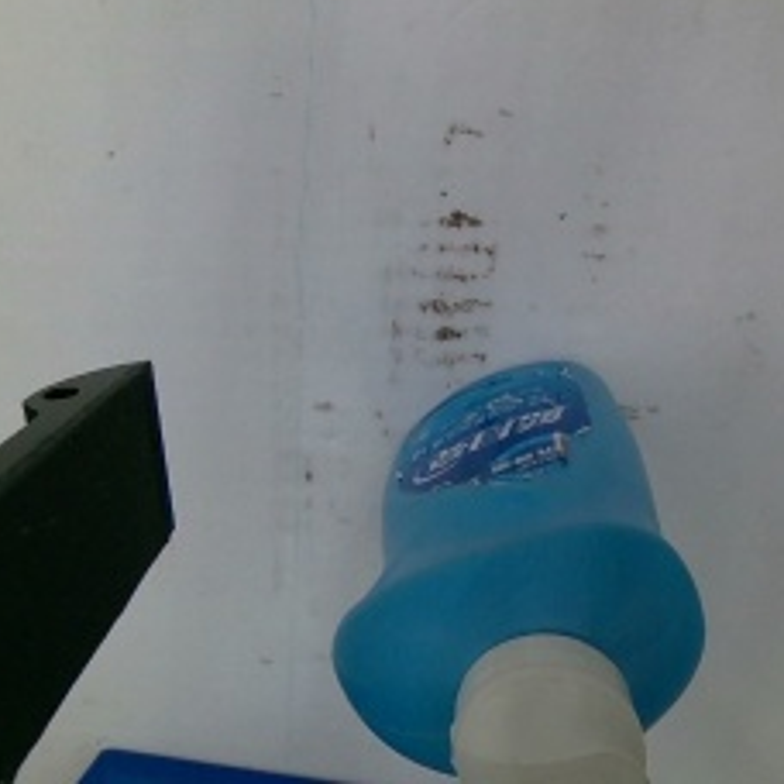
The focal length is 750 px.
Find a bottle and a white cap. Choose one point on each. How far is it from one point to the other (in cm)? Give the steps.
Bottle: at (517, 651), depth ≈ 13.5 cm
White cap: at (548, 723), depth ≈ 12.0 cm
Offset in the image plane ≈ 0.7 cm
Depth offset = 13.5 − 12.0 = 1.5 cm
Total distance = √(offset in the image plane² + depth offset²) = √(0.7² + 1.5²) = 1.7 cm
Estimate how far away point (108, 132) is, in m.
0.294
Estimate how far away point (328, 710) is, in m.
0.345
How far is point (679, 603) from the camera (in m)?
0.151
